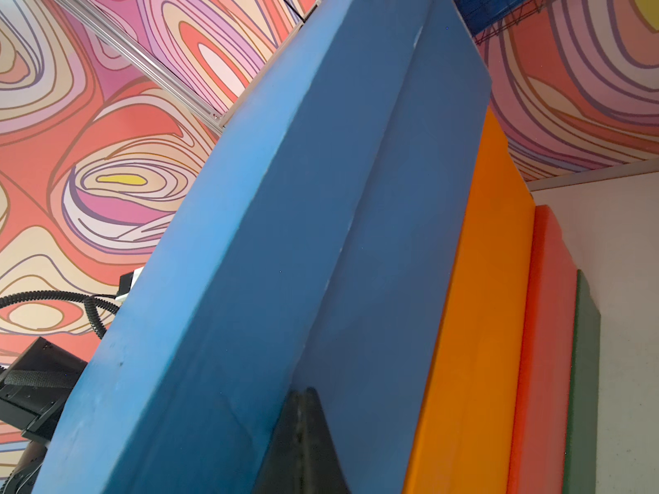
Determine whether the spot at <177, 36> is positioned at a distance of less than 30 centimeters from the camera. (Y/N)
N

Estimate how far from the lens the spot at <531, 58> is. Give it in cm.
40.2 centimeters

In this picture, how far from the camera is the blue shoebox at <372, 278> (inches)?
4.7 inches

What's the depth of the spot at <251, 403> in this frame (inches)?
3.2 inches

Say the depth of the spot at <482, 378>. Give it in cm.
18.4 centimeters

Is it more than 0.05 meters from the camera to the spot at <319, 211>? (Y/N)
Y

